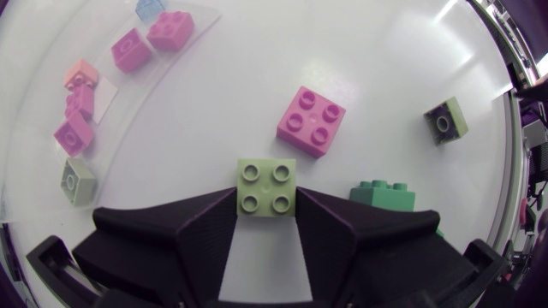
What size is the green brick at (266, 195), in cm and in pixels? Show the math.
True size ~ 2.9 cm
Endpoints: (266, 159), (266, 216)
Size in the image = 216 - 159 = 57 px
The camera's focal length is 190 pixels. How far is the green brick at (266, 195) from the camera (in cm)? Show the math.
Distance from the camera = focal length * true size / size in the image = 190 * 2.9 / 57 = 9.7 cm
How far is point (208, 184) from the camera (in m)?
0.120
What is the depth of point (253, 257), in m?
0.108
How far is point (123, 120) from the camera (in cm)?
13.3
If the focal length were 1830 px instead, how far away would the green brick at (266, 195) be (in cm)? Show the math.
Distance from the camera = focal length * true size / size in the image = 1830 * 2.9 / 57 = 93.1 cm
